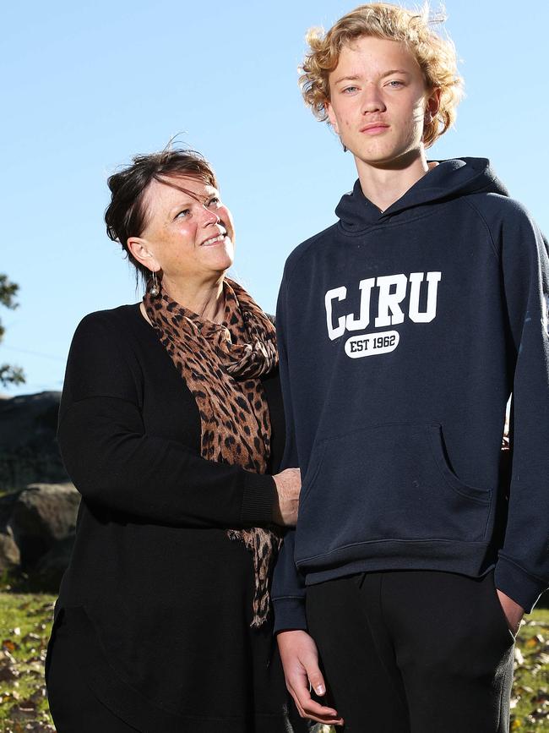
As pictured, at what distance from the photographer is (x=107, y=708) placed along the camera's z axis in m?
3.11

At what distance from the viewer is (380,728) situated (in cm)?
260

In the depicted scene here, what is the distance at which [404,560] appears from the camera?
251cm

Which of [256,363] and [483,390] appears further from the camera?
[256,363]

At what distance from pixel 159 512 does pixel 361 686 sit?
2.79ft

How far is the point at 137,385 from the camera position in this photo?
11.0 feet

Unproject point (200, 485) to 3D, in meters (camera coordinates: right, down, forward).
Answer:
(-0.22, 0.35, 3.14)

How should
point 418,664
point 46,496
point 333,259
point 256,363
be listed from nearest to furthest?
1. point 418,664
2. point 333,259
3. point 256,363
4. point 46,496

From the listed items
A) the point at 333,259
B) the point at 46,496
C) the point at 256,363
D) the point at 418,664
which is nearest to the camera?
the point at 418,664

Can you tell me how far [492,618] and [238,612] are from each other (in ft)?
3.23

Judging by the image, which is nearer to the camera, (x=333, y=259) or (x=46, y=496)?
(x=333, y=259)

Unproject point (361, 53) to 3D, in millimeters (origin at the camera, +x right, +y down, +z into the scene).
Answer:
(233, -834, 2861)

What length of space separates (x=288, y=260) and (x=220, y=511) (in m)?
0.77

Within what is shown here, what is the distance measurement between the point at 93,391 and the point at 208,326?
1.55 ft

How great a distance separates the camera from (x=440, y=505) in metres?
2.49

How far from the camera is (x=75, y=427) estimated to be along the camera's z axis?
326 cm

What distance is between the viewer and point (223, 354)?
3508 mm

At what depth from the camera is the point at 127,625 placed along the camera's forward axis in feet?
10.4

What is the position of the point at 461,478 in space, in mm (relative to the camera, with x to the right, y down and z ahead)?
(438, 263, 2512)

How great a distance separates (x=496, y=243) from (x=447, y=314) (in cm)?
21

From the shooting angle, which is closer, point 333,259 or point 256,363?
point 333,259

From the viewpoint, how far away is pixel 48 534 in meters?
11.9

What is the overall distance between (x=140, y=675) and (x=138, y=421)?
75 cm
